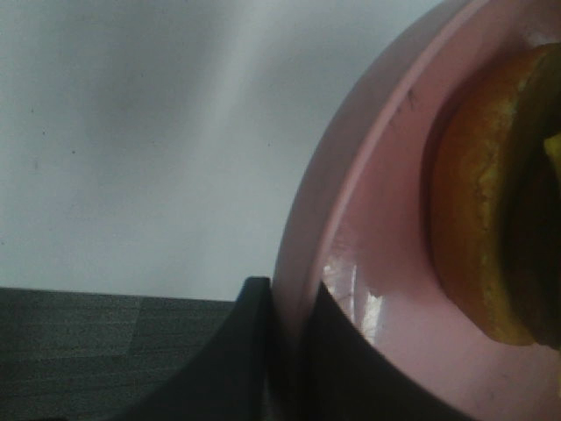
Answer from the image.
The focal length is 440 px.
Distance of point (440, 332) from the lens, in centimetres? 15.3 centimeters
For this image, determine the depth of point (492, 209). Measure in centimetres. 12.4 centimeters
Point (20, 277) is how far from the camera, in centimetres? 20.5 centimeters
